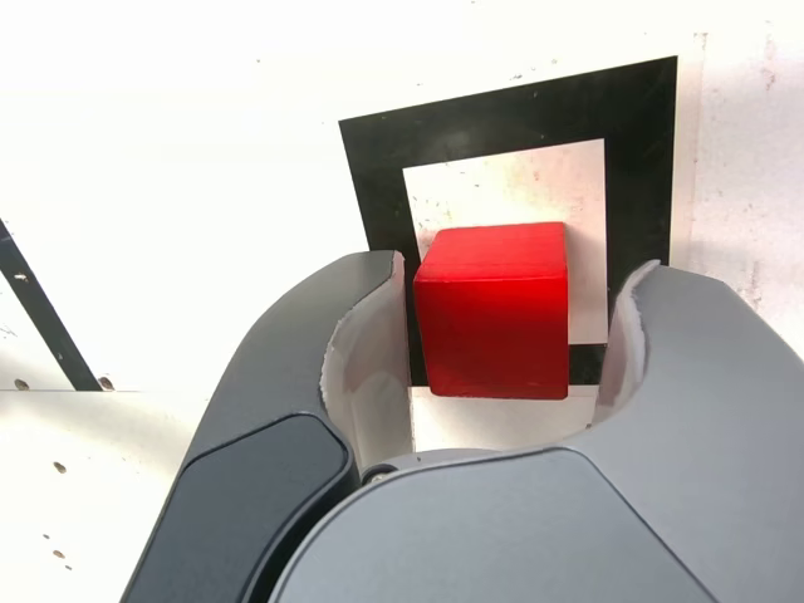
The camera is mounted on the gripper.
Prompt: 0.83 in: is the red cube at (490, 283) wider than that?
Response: Yes

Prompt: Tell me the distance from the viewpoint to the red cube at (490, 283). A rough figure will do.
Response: About 0.12 m.

